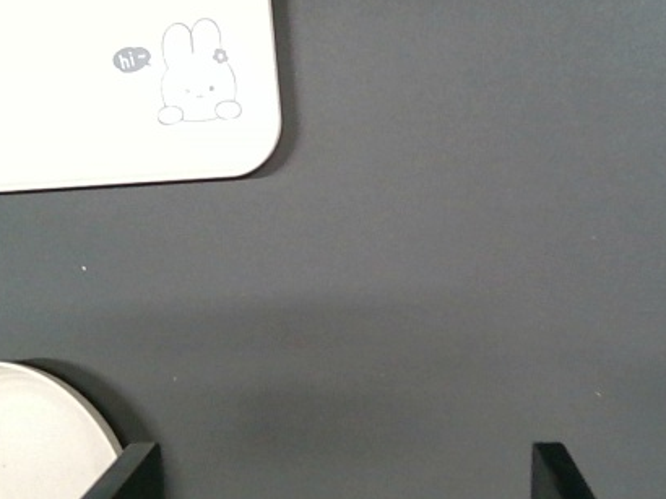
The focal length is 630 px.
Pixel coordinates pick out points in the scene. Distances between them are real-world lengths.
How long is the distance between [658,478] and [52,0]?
490 mm

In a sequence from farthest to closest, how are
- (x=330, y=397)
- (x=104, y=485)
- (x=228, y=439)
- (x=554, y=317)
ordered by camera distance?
1. (x=228, y=439)
2. (x=330, y=397)
3. (x=554, y=317)
4. (x=104, y=485)

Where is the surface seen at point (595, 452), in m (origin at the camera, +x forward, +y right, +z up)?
(0.371, 0.159, -0.123)

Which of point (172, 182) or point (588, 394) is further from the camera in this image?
point (172, 182)

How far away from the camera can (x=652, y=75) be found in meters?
0.327

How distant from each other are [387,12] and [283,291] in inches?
7.26

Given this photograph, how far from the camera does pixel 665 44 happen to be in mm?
322

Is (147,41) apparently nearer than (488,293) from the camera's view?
No

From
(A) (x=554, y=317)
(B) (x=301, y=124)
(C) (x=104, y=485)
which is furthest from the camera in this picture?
(B) (x=301, y=124)

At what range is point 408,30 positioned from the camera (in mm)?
361

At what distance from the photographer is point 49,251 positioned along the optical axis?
1.517 ft

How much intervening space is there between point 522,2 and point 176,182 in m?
0.243

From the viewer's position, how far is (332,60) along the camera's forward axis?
14.89 inches

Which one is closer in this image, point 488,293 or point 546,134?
point 546,134

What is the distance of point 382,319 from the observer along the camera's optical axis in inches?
15.60

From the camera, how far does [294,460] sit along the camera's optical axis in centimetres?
43.3

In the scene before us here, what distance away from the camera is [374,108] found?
0.375 metres

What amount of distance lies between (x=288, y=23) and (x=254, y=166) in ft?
0.293

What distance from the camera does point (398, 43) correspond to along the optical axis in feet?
1.196

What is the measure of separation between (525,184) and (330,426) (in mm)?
202

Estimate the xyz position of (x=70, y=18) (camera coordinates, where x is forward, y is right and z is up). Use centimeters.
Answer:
(42.5, -17.3, 15.3)

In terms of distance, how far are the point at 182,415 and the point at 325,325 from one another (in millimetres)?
130

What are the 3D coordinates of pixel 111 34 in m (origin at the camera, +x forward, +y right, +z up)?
(0.418, -0.144, 0.140)
